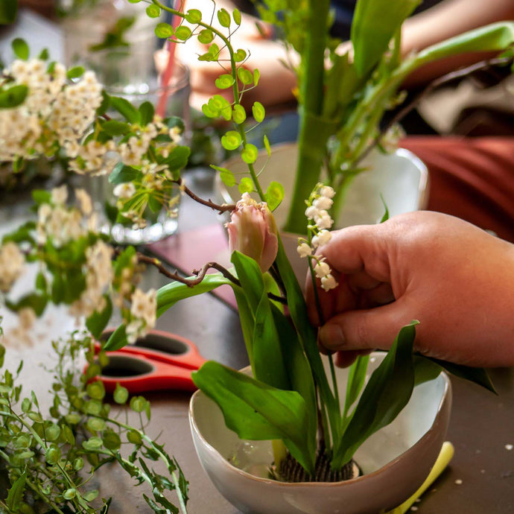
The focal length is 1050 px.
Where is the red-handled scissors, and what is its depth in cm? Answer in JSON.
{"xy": [152, 363], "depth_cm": 68.8}
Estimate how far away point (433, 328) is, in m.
0.565
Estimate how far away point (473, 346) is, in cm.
56.9
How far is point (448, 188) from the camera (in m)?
0.922
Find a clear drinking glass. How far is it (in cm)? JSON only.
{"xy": [138, 93], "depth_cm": 79.5}
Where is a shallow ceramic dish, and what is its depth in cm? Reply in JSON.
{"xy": [359, 194], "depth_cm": 86.5}
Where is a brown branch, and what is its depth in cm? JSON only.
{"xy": [195, 272], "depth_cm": 53.4}
